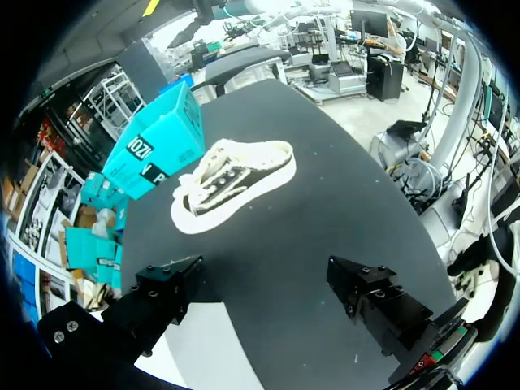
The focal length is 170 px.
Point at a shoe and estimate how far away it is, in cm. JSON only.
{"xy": [236, 172], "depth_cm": 24.6}
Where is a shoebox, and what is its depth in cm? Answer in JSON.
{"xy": [161, 141], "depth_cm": 34.6}
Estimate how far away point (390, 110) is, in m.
1.397
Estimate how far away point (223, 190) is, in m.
0.261
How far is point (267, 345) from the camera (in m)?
0.183
